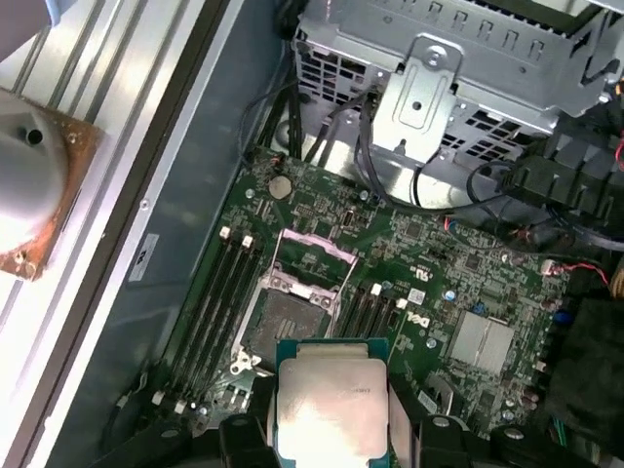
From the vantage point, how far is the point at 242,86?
275 mm

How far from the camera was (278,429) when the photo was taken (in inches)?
5.82

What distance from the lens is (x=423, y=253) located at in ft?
1.11

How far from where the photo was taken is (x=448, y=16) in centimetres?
26.9

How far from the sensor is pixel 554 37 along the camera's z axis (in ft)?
0.87

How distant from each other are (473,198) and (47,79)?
0.42m

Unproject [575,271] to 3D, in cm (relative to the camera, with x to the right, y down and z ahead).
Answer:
(22.9, 2.9, 33.0)

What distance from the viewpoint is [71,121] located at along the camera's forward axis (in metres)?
0.36

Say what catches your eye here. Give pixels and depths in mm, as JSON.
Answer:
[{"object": "cpu cover", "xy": [331, 251], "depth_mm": 333}, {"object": "green motherboard", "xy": [430, 253], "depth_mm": 337}]

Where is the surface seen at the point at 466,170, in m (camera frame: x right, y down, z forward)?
(0.146, -0.063, 0.359)

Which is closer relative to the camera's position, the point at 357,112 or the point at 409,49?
the point at 409,49

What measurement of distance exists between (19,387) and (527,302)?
46.3cm

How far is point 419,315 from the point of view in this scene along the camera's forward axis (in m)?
0.33

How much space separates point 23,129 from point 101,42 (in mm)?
117

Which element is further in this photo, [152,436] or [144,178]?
[144,178]

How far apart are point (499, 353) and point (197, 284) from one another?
0.26 meters

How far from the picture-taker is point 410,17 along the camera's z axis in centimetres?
26.9

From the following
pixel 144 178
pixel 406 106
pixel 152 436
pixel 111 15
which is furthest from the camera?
pixel 111 15
